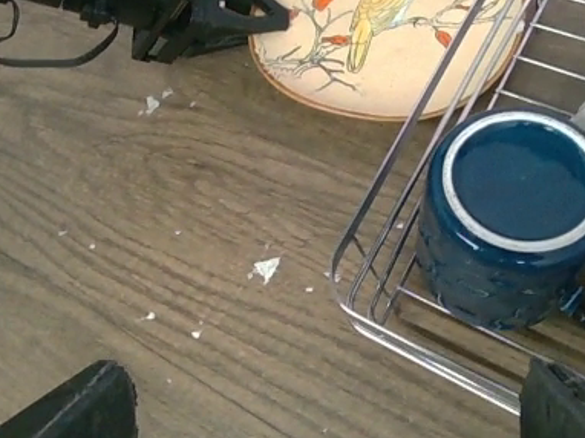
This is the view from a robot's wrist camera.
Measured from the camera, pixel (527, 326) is 311 mm away.
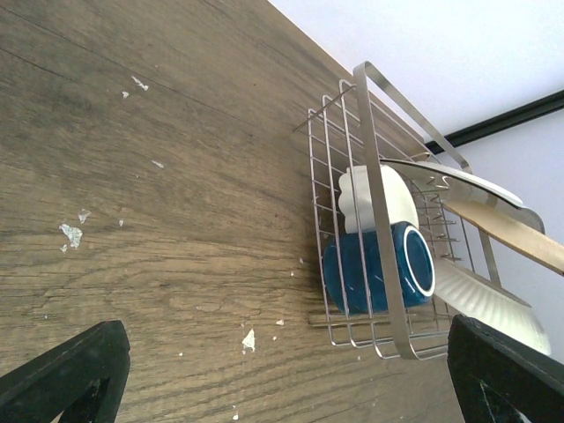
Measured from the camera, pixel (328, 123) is 511 mm away.
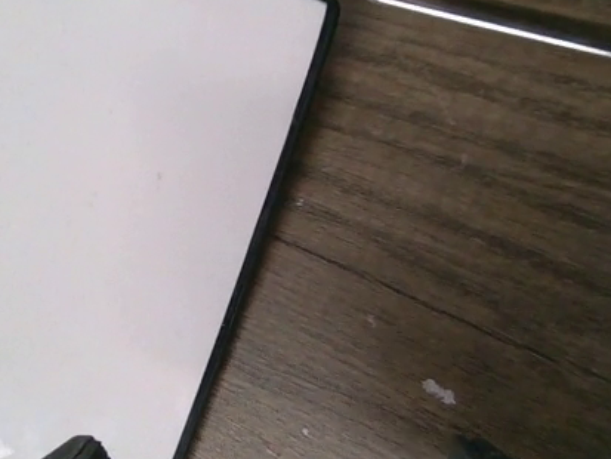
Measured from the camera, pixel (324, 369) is 163 mm away.
